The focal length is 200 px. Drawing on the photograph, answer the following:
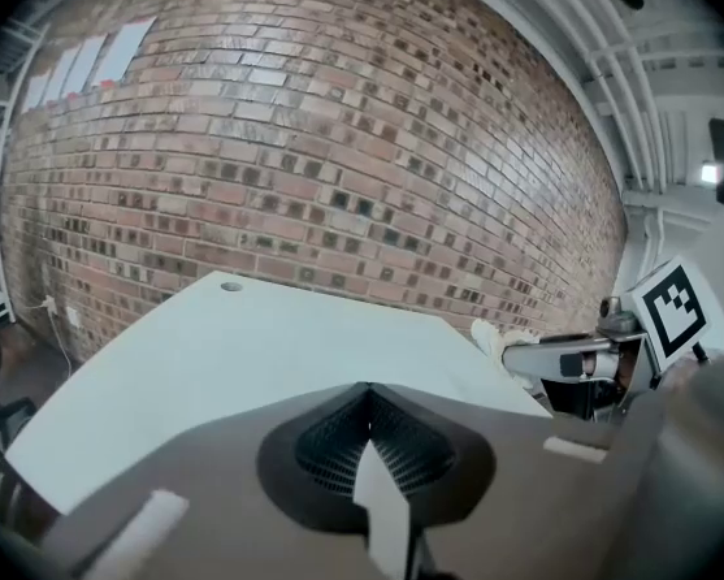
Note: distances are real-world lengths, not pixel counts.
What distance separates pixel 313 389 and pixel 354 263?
42.3 cm

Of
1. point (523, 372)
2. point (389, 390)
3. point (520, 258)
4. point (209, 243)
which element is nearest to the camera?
point (389, 390)

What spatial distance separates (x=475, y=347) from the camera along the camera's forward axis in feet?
1.773

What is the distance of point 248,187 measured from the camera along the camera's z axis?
1.519 ft

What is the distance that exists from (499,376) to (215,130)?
3.322 ft

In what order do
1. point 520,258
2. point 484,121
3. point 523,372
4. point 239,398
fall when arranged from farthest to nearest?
point 520,258
point 484,121
point 239,398
point 523,372

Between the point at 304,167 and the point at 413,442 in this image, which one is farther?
the point at 304,167

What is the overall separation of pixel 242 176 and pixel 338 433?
62.0cm

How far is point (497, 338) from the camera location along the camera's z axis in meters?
0.170

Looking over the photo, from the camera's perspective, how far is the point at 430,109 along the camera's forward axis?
481 millimetres

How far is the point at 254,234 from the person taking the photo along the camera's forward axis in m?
0.510

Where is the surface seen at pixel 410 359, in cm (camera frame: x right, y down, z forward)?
(10.1, 14.7, 39.2)

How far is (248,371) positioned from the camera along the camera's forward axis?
23.8 cm

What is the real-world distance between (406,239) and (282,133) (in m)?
0.489

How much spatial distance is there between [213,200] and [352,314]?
51.4 centimetres

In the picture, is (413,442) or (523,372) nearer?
(413,442)

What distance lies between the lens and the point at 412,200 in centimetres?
57.8

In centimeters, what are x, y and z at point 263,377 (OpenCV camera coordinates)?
(-13.4, 11.9, 23.7)

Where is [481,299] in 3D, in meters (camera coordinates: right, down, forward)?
(0.532, 0.045, 0.789)

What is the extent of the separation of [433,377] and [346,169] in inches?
22.48

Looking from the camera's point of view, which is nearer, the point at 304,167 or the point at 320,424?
the point at 320,424

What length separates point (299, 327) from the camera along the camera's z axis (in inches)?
15.28

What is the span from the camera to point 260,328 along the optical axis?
1.109 ft
